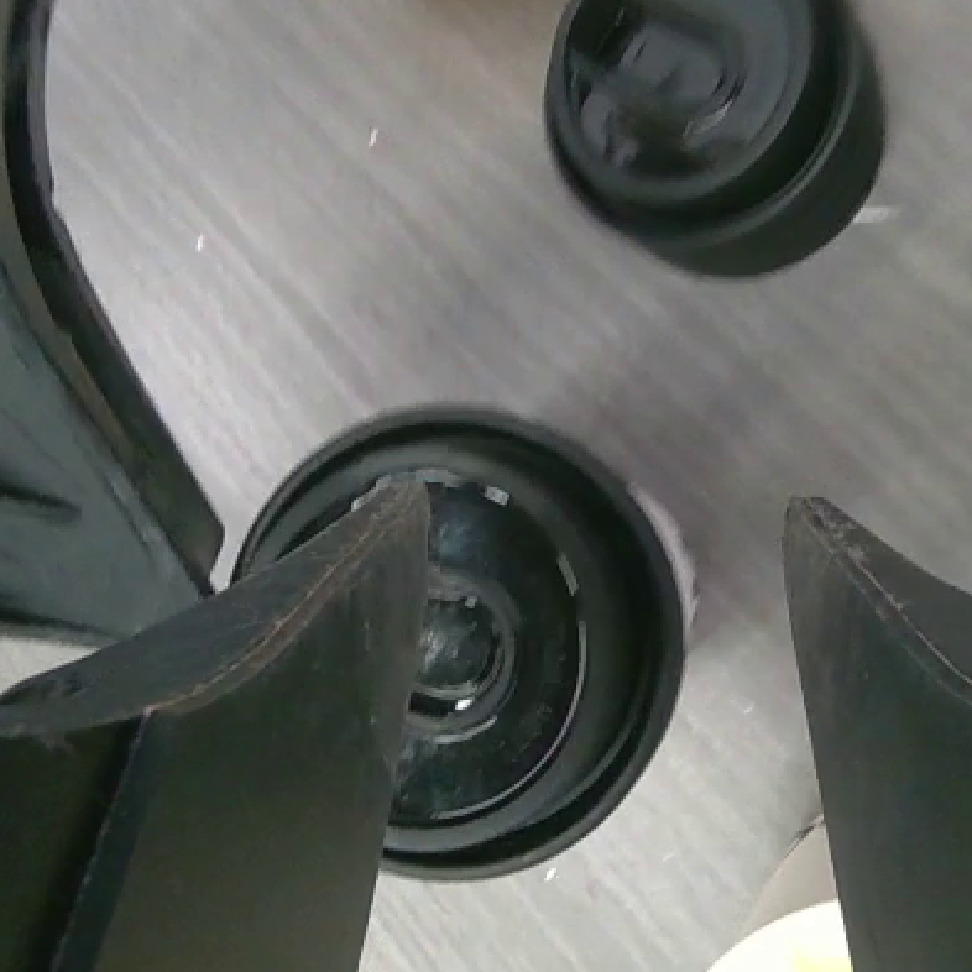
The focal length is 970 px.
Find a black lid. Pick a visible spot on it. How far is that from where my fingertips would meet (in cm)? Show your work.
Where the fingertips would meet: at (601, 519), depth: about 14.9 cm
Black lid: at (711, 87), depth: about 24.3 cm
Forward = object depth - fingertip depth = 24.3 - 14.9 = 9.4 cm
Right of the fingertips: about 2.6 cm
Down from the fingertips: about -9.7 cm
Distance = sqrt(forward^2 + right^2 + down^2) = sqrt(9.4^2 + 2.6^2 + (-9.7)^2) = 13.8 cm
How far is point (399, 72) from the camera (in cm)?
32.6
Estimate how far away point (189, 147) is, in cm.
34.4
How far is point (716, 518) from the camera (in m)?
0.286
